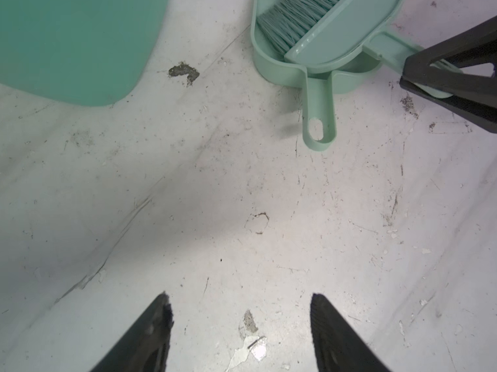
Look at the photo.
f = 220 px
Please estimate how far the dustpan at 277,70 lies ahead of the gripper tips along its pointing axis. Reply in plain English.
Moving straight along its axis, the tool tip reaches the level of the dustpan at 277,70 after 18.6 centimeters.
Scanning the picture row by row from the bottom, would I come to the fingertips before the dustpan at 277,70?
Yes.
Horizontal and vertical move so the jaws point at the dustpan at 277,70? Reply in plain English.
Getting the TCP in line with the dustpan at 277,70 takes 3.8 centimeters right and 8.2 centimeters up.
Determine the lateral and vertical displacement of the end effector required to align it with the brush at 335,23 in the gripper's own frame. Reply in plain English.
Aligning the claw with the brush at 335,23 in the gripper's frame takes 9.3 centimeters right and 12.1 centimeters up.
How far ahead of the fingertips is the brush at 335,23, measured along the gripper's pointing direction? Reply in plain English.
Measured along the approach axis, the fingertips are short of the brush at 335,23 by 19.2 centimeters.
